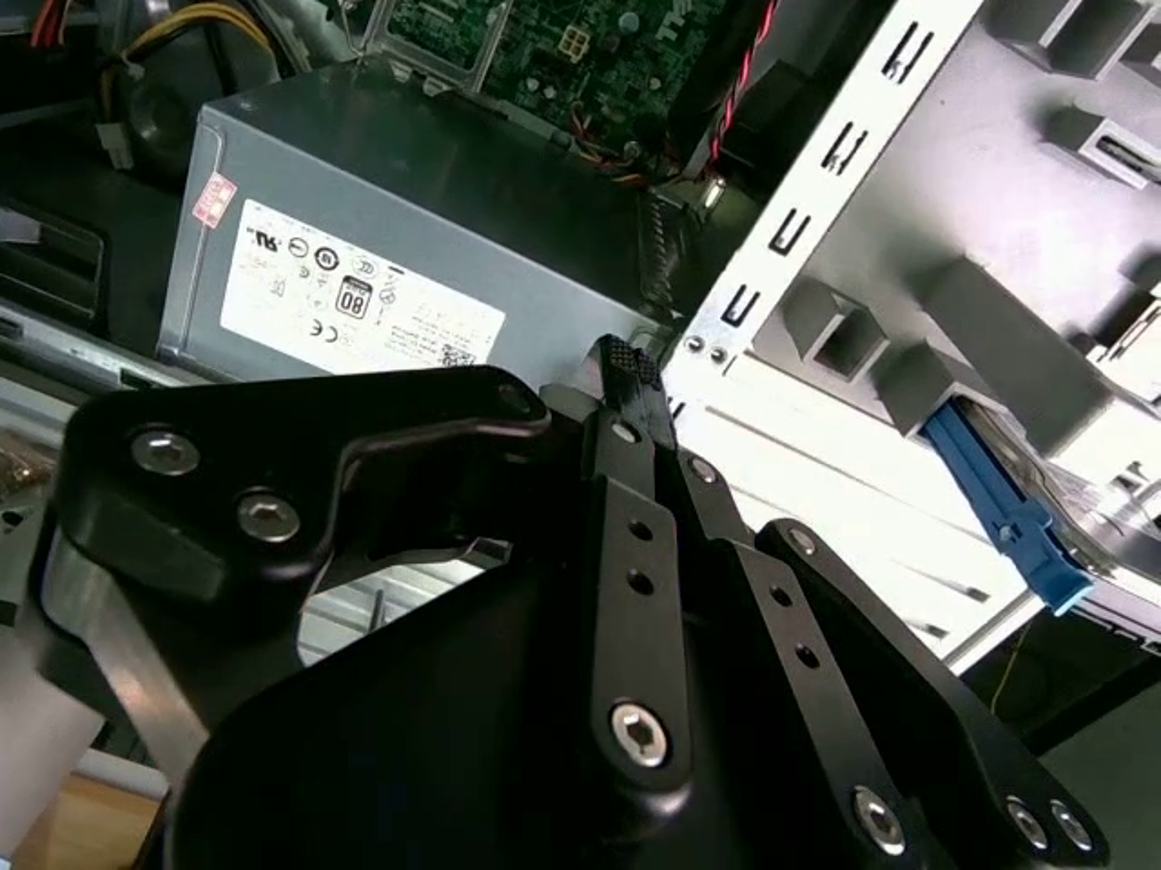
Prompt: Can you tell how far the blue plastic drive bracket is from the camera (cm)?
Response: 27.6 cm

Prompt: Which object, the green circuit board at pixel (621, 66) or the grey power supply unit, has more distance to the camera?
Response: the green circuit board

